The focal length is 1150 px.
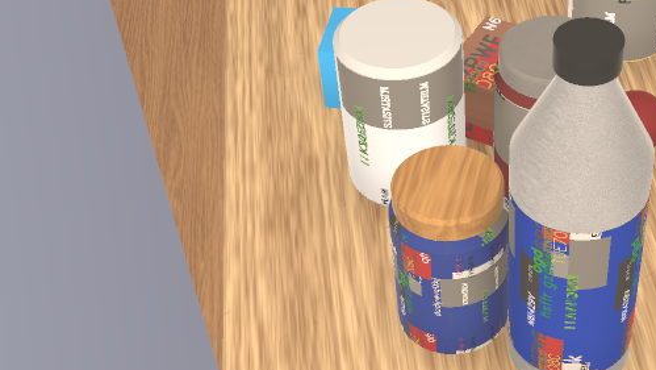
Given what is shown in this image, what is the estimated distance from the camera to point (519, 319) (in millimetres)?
582

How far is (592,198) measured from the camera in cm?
49.7

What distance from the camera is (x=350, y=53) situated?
2.115 feet

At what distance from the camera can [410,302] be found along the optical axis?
603 millimetres

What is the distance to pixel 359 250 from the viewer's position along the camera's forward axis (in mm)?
687

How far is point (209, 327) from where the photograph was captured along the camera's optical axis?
1.870 meters

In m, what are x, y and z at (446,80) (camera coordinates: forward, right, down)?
(0.645, 0.066, -0.058)

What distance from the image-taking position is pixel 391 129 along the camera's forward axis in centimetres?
65.8

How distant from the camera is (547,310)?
0.557m

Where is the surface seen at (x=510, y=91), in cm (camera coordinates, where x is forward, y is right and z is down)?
(64.0, 10.2, -5.2)

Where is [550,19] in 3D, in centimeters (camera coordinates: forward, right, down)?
(65.5, 12.7, -9.5)

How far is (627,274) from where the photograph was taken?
1.783 feet
